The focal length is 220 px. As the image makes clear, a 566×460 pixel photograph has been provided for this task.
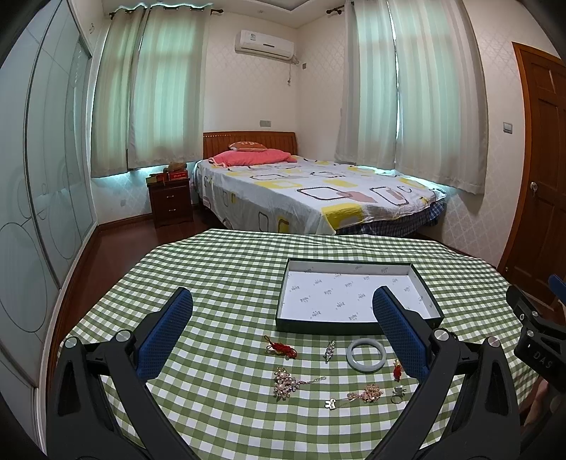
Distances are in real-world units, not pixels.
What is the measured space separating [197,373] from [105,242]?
2165mm

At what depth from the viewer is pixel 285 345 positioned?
31.8 centimetres

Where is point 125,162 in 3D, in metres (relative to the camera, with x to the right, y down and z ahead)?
(-1.686, -0.699, 1.803)

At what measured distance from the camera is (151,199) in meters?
1.908

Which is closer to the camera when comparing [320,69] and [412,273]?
[412,273]

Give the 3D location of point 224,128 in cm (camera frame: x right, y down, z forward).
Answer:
(-73.9, -124.9, 248.4)

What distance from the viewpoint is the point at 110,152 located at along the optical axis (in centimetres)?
165.9

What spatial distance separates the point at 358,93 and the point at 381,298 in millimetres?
2408

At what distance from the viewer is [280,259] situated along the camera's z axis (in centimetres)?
59.7

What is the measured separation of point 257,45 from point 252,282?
3028 millimetres

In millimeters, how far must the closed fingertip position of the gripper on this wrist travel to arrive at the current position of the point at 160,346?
80

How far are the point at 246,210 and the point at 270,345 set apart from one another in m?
1.008

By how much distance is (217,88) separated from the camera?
222.0 centimetres

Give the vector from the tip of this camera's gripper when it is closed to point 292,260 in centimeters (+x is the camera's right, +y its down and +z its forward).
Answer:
(2.1, 4.4, 40.4)

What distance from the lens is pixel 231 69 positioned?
2.208 meters

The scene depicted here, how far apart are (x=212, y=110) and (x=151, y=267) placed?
2417mm

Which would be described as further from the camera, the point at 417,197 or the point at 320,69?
the point at 320,69

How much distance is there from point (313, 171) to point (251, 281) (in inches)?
56.09

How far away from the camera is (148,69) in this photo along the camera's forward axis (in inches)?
61.25

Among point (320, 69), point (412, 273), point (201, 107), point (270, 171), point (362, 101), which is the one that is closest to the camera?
point (412, 273)

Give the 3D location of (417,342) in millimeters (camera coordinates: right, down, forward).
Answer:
(52, 44, 64)

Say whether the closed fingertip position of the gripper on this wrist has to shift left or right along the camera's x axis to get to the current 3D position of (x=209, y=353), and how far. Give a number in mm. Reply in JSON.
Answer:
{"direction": "left", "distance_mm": 121}

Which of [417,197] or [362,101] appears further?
[362,101]

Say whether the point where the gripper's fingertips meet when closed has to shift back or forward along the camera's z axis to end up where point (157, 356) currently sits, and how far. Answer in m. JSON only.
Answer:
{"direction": "back", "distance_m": 0.063}

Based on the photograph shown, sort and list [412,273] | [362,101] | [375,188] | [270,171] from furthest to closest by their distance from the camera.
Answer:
[362,101]
[270,171]
[375,188]
[412,273]

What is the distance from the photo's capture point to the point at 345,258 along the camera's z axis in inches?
23.52

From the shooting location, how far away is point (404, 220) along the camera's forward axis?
1143 millimetres
